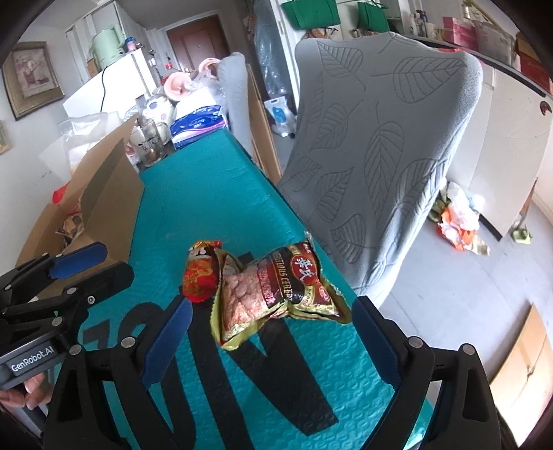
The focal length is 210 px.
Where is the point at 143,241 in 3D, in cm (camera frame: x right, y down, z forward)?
(-18.7, 0.7, 26.9)

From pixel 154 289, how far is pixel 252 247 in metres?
0.123

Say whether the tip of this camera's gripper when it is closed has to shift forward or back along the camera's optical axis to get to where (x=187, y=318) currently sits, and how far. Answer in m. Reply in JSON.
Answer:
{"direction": "back", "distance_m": 0.027}

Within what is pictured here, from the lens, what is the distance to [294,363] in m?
0.133

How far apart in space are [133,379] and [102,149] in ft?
1.908

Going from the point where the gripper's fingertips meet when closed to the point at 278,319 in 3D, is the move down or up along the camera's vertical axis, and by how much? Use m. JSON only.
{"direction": "down", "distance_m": 0.030}

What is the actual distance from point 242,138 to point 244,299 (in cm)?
60.1

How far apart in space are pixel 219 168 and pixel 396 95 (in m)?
0.314

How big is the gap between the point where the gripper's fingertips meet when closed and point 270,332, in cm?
4.7

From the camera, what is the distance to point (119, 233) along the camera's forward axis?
0.812 feet

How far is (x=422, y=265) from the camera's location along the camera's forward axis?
88.5 cm

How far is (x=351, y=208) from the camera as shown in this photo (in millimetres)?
368

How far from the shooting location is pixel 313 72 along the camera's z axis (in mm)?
372

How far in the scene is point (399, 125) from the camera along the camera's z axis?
0.789 feet

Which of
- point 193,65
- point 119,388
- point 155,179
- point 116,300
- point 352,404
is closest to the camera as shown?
point 119,388

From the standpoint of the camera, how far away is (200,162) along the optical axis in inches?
14.63

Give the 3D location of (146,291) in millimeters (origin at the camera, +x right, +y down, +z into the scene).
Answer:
(-145, 64, 209)

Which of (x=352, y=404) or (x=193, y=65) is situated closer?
(x=352, y=404)

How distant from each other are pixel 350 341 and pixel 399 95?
0.328 meters

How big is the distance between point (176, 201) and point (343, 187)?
296 millimetres

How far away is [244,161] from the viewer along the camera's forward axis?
332mm

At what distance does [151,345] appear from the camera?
0.066 m

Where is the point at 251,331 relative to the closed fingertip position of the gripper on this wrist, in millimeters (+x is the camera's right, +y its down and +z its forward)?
(-15, 29, 7)

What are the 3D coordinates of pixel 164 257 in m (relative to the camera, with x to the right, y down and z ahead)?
(-0.132, 0.026, 0.238)

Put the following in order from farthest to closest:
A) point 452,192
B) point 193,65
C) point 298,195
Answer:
point 193,65
point 452,192
point 298,195

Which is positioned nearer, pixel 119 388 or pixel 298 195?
pixel 119 388

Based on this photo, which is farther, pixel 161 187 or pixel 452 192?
pixel 452 192
